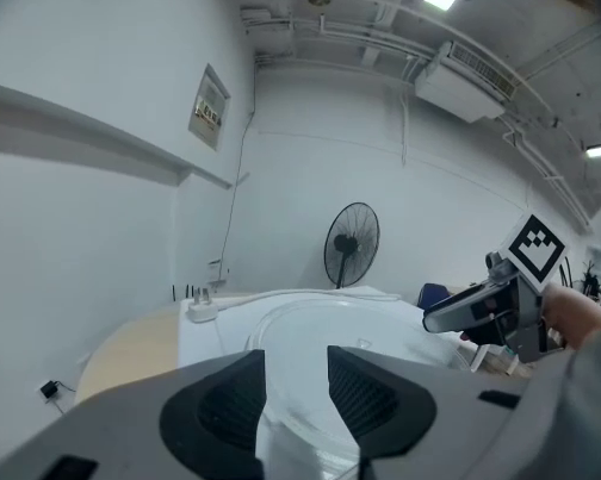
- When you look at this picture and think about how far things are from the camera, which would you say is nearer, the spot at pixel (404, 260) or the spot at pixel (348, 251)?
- the spot at pixel (348, 251)
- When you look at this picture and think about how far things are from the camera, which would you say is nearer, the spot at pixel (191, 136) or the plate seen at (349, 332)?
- the plate seen at (349, 332)
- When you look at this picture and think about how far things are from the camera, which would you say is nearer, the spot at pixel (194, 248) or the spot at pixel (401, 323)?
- the spot at pixel (401, 323)
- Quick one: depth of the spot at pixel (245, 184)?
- 184 centimeters
